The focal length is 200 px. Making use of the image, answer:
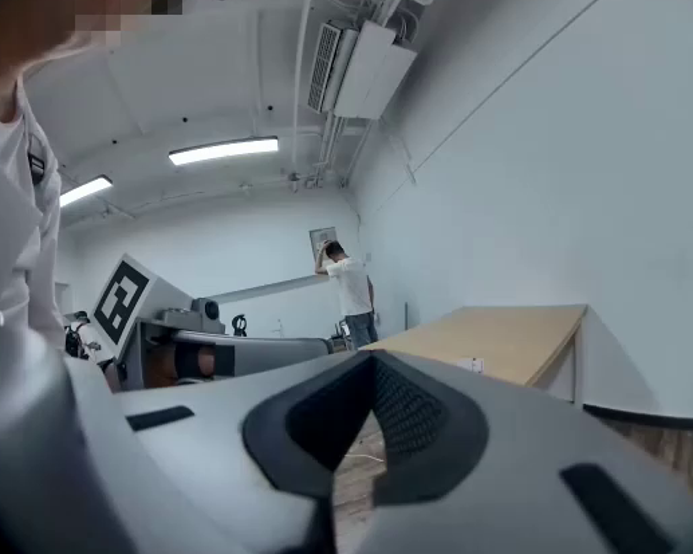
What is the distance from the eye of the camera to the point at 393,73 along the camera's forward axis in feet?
3.937

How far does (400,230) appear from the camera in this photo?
90.65 inches

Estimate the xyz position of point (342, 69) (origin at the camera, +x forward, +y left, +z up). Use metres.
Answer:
(1.200, 0.088, 1.727)

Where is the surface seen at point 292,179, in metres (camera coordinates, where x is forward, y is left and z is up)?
(2.683, 0.795, 1.383)

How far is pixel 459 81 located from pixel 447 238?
127.8 cm

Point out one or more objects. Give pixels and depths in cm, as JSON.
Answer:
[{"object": "counter", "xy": [514, 330], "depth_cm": 80.2}]

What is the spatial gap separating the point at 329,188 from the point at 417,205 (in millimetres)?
2155

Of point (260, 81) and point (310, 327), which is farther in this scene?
point (310, 327)

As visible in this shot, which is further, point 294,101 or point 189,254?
point 189,254

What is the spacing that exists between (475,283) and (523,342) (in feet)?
2.744

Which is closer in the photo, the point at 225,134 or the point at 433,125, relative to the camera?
the point at 433,125

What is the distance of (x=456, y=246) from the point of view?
4.996ft

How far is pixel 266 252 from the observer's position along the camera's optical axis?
3205 millimetres

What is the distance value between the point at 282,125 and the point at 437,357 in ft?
9.903

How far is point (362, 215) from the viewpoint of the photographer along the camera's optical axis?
3.283m

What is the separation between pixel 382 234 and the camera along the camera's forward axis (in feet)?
9.090

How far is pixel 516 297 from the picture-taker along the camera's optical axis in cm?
108.0

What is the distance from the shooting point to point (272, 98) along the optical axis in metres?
1.801
